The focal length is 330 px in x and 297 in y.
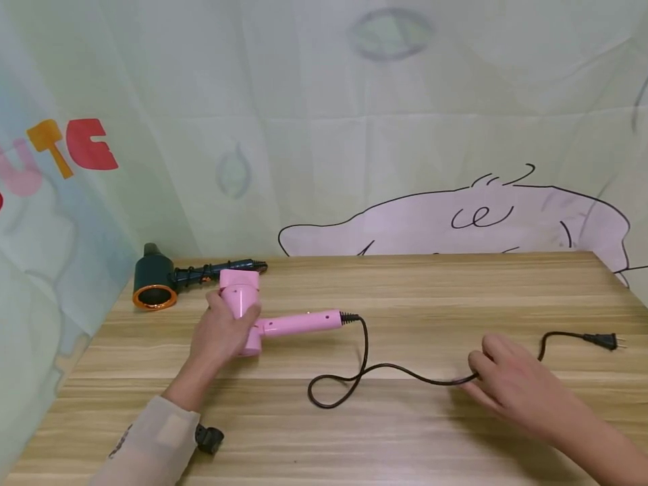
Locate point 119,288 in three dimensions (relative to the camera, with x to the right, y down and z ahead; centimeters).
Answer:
(-41.2, 10.3, 64.0)

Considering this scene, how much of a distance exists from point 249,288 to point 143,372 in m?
0.223

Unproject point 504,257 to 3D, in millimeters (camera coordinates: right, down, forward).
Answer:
(386, 36, 735)

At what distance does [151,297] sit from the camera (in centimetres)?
58.9

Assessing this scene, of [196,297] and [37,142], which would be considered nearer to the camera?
[37,142]

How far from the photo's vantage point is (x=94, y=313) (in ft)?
1.875

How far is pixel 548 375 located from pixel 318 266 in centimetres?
42.9

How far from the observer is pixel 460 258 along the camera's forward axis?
2.422ft

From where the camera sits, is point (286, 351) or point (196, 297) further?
point (196, 297)

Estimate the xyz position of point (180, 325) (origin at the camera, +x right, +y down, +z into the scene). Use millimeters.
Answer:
(-264, 169, 593)

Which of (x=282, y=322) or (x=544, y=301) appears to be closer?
(x=282, y=322)

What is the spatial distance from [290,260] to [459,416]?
16.67 inches

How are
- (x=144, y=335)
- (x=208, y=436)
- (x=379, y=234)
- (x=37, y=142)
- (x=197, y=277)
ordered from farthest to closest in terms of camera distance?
(x=379, y=234) → (x=197, y=277) → (x=144, y=335) → (x=37, y=142) → (x=208, y=436)

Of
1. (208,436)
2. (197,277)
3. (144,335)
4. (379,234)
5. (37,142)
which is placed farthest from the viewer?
(379,234)

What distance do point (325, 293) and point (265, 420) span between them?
10.58 inches

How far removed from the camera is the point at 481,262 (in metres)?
0.724

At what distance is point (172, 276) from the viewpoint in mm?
617

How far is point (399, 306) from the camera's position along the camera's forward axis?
0.636 metres

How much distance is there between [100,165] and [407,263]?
628mm

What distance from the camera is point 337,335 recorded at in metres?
0.579

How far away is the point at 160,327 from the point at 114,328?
8.7cm

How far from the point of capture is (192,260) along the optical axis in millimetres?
720

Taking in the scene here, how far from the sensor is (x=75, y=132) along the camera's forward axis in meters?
0.513
